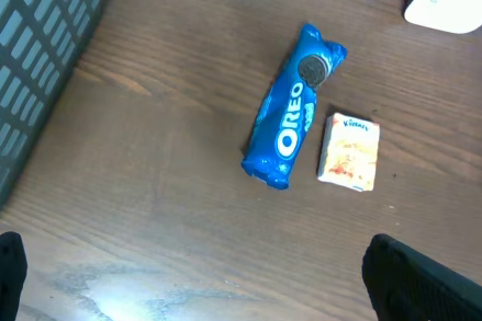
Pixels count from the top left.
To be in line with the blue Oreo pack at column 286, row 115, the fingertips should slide 101 mm to the right.
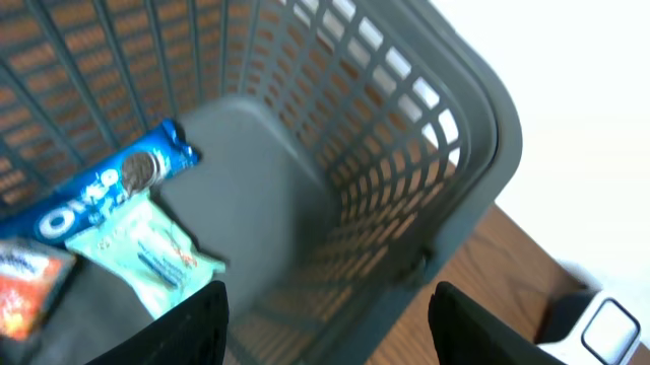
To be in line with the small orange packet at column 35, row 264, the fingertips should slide 247 mm to the left.
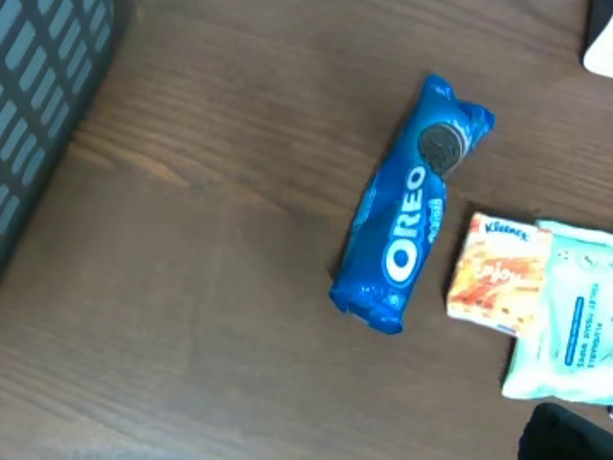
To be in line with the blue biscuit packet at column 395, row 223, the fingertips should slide 97 mm to the right.
